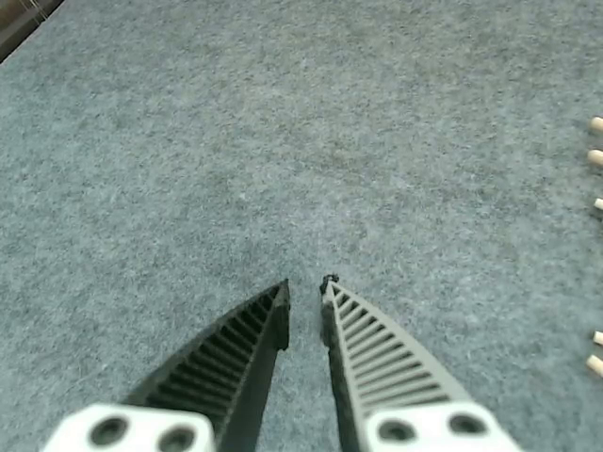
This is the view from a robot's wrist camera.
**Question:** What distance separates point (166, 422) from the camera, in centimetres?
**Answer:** 7.5 cm

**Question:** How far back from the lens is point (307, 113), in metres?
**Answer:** 0.260 m

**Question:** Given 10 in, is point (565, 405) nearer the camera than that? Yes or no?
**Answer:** yes

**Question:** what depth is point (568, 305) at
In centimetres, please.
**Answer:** 17.1 cm

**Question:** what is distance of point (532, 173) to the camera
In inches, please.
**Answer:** 8.0 in

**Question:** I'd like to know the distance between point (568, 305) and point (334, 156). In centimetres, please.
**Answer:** 13.1 cm

